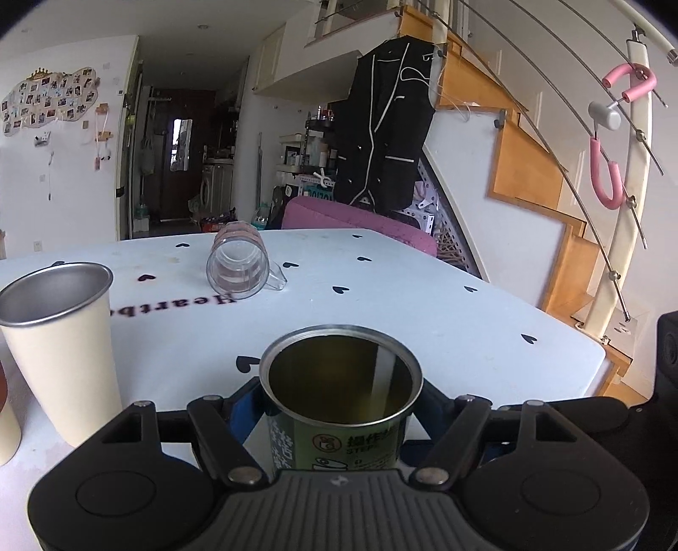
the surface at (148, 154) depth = 119.5 in
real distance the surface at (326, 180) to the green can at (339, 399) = 51.7 in
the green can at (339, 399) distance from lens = 6.2 in
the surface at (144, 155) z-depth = 117.4 in
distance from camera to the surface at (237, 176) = 91.4 in
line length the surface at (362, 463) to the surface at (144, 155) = 164.9 in
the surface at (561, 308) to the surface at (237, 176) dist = 94.9 in
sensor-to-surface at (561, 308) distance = 26.2 in
